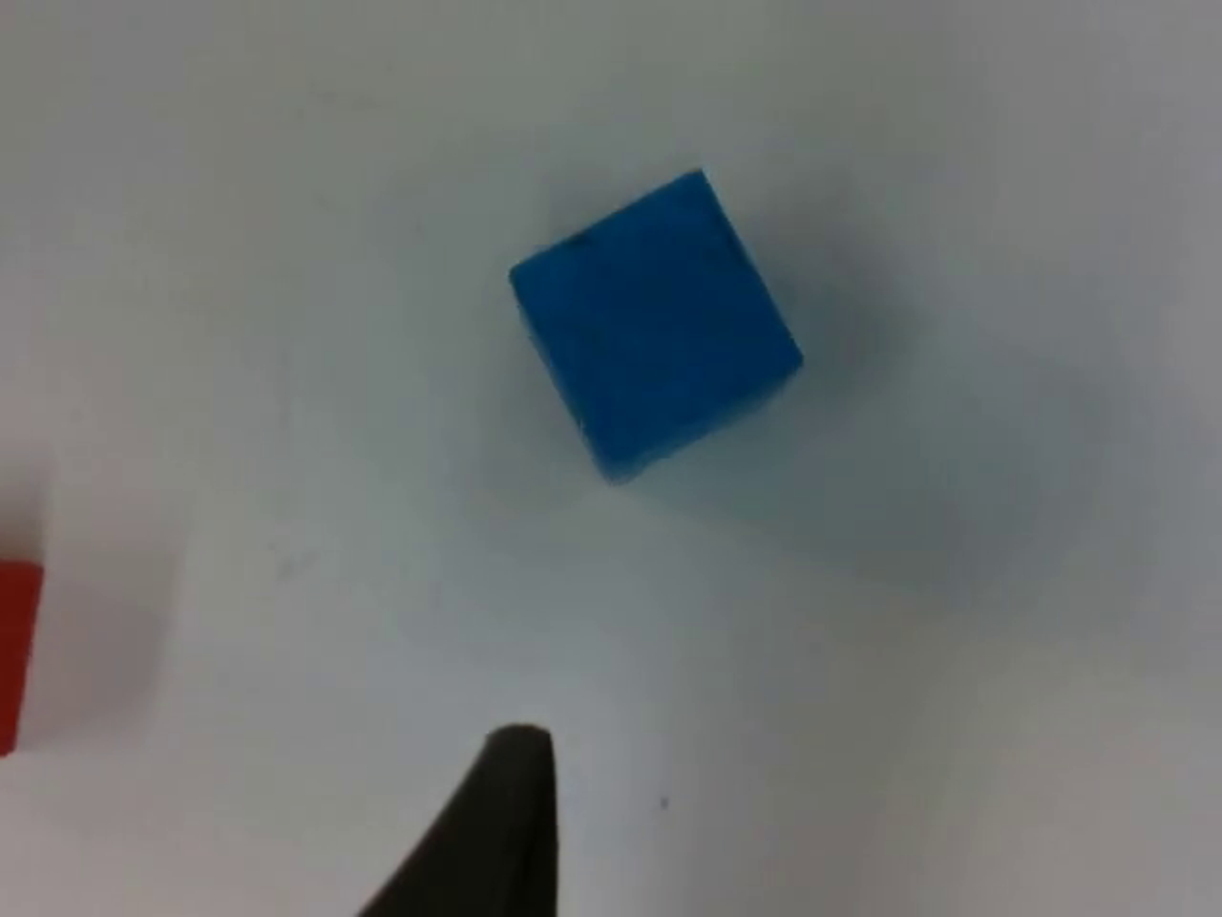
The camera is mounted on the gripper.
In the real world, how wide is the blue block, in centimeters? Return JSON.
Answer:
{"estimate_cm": 5.1}
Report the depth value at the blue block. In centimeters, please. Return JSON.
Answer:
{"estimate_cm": 25.3}
